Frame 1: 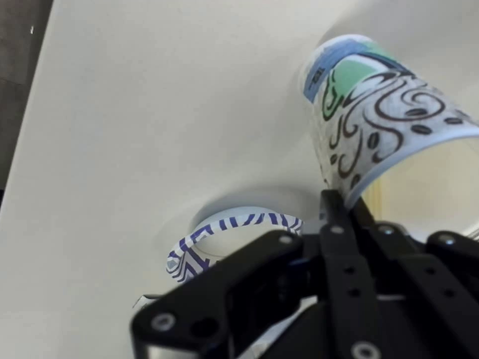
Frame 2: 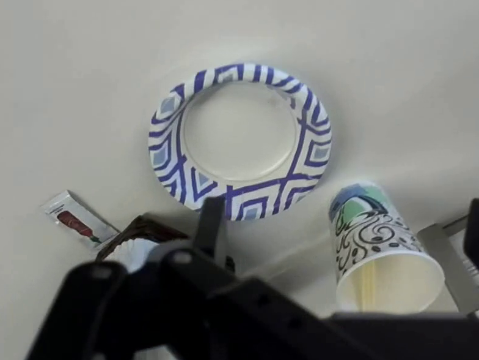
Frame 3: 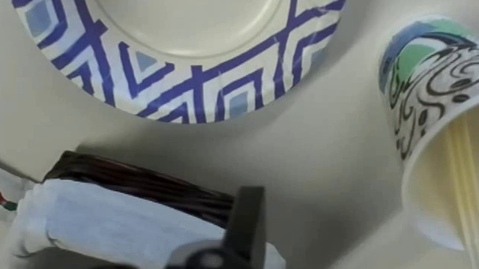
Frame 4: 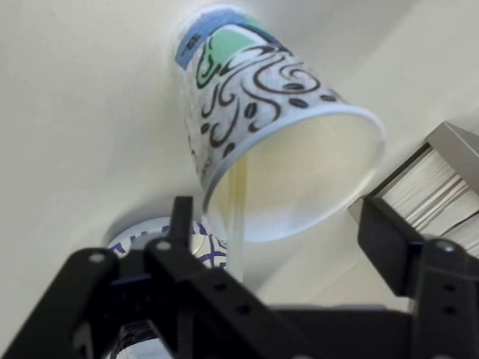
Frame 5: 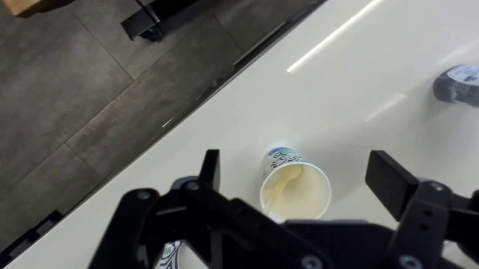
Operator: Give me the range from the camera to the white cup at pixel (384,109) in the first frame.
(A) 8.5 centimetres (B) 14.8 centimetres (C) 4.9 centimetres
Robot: (B)
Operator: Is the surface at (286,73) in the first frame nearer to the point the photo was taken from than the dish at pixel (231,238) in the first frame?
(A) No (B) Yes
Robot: (B)
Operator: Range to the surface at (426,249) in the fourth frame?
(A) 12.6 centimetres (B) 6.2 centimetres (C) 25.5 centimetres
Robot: (A)
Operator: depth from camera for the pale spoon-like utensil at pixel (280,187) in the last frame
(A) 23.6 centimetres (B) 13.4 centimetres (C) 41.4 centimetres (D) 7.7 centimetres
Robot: (C)
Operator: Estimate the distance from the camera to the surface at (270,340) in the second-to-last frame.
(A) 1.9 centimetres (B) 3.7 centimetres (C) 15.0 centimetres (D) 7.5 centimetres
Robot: (D)
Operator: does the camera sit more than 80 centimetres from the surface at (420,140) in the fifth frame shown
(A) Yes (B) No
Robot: (B)
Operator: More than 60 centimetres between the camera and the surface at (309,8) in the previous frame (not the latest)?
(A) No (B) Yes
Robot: (A)
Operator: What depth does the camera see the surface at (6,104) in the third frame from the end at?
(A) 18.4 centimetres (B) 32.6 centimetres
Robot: (B)
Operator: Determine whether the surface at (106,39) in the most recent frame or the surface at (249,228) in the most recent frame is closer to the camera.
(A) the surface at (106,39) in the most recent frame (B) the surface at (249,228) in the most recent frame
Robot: (B)
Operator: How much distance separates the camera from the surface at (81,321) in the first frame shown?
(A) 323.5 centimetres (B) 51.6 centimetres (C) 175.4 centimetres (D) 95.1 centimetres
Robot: (B)
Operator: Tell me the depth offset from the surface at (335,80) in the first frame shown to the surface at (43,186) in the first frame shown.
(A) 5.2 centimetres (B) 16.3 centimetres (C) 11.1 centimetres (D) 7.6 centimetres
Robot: (C)
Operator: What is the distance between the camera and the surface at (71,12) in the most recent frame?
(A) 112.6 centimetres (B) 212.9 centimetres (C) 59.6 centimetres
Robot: (A)
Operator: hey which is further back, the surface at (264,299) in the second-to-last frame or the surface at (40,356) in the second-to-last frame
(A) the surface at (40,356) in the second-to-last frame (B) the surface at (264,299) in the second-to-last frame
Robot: (B)
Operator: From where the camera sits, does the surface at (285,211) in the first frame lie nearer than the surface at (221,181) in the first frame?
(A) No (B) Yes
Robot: (A)
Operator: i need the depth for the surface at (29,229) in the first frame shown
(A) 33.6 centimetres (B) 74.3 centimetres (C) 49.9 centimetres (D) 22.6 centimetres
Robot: (A)
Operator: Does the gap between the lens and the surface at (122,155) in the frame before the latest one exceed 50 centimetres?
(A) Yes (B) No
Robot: (B)
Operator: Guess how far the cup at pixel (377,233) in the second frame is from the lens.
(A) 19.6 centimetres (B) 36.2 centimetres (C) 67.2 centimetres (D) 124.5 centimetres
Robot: (B)
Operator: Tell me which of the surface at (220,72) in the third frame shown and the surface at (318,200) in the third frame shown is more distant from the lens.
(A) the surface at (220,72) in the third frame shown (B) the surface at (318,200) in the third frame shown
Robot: (B)
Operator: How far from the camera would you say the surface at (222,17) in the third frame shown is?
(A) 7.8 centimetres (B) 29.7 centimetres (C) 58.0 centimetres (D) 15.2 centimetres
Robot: (B)
